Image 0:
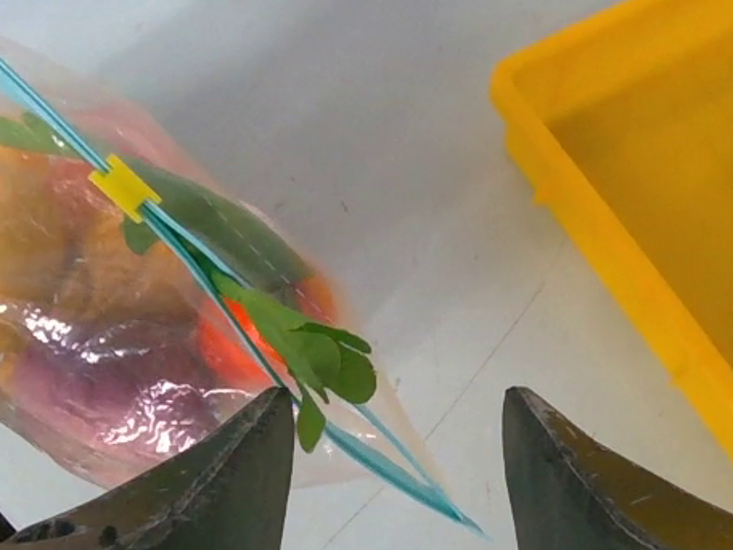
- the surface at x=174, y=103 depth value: 44.3 centimeters
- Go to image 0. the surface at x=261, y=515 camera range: 11.1 centimeters
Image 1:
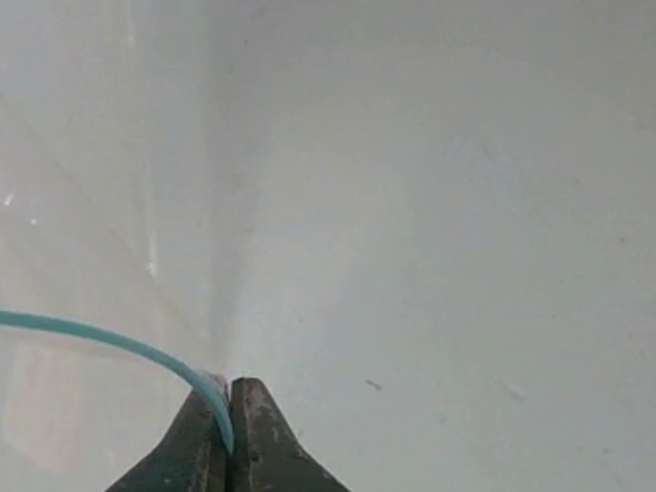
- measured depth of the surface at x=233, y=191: 38.7 centimeters
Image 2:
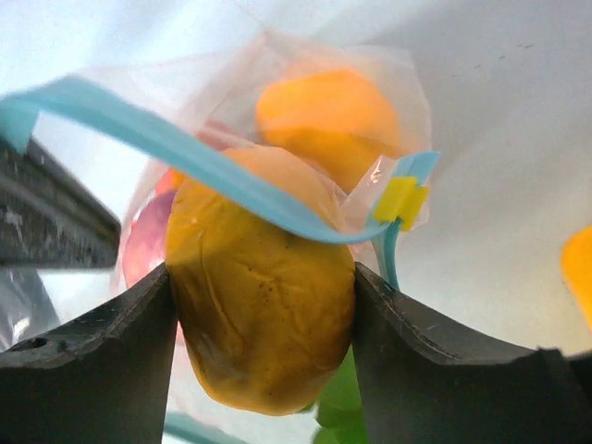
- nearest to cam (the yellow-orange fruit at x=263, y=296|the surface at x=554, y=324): the yellow-orange fruit at x=263, y=296
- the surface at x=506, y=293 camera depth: 25.1 centimeters
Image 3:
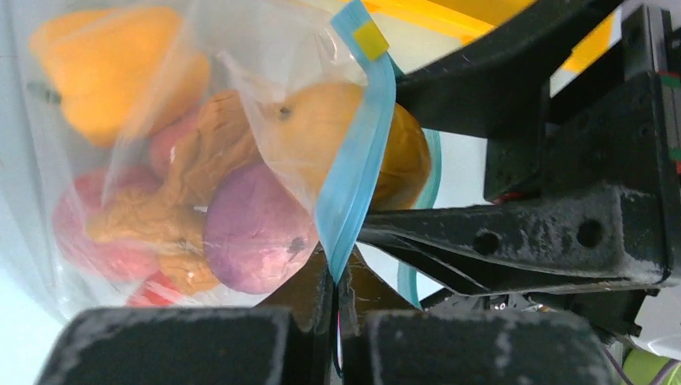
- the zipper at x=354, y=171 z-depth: 11.8 centimeters
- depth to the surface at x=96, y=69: 22.6 centimeters
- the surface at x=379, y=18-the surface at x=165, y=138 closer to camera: the surface at x=165, y=138
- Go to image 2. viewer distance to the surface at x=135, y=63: 36.0 centimeters
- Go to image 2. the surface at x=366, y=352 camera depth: 11.8 centimeters
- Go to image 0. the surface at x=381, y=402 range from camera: 35.9 centimeters
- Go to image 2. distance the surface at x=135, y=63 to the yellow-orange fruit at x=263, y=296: 33.4 centimeters
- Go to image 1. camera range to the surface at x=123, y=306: 38.7 centimeters
